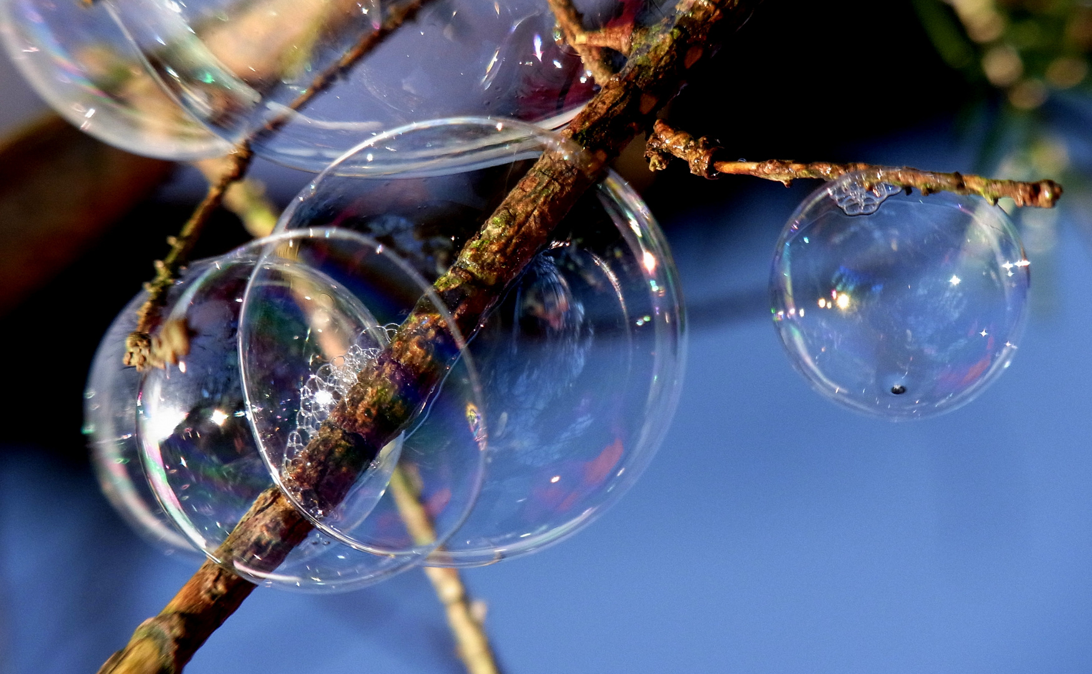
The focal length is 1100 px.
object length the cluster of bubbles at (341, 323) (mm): 77
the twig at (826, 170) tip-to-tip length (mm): 47
